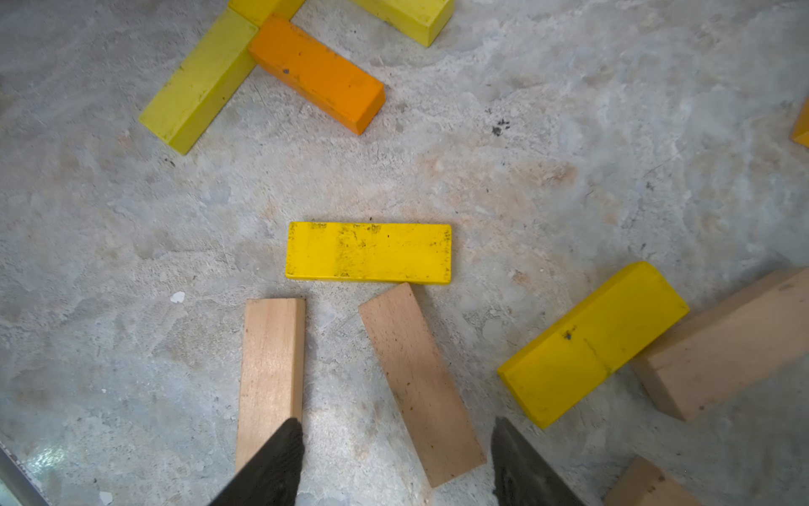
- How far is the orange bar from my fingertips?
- Roughly 17.4 centimetres.
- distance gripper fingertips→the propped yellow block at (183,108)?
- Roughly 21.2 centimetres.
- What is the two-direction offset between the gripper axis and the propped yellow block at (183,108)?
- Left: 13.2 centimetres and up: 9.2 centimetres.
